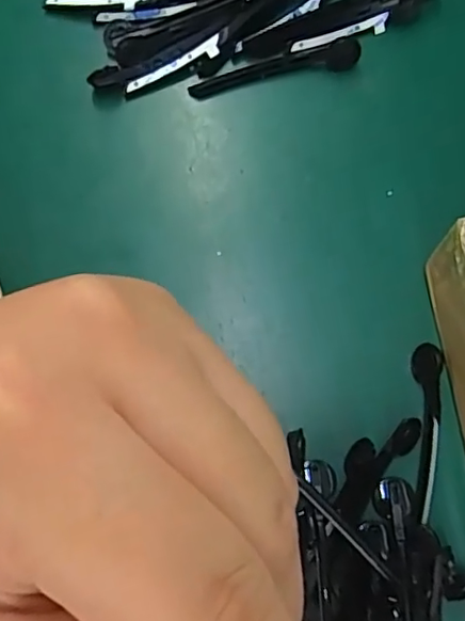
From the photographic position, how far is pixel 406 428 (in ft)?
0.729

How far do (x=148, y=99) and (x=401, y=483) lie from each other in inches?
7.67

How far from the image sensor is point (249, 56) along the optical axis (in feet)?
0.873

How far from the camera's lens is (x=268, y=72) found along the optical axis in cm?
26.6

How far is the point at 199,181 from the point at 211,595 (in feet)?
0.672

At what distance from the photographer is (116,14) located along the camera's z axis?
0.892 feet

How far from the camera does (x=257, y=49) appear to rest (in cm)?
26.5

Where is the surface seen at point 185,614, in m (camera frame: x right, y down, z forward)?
(-0.006, 0.039, 0.075)

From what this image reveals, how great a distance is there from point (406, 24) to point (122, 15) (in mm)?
126

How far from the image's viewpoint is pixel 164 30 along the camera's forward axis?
26.9 cm

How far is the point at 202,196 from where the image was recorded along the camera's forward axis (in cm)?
25.9

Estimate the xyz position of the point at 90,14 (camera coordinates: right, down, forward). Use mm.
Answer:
(-65, -136, 279)

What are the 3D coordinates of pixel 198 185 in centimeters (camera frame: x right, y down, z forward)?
(-1.4, -5.4, 25.9)

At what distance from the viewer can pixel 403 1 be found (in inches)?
10.25

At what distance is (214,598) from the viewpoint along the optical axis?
77mm

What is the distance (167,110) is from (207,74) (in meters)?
0.024

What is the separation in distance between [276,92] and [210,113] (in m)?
0.030
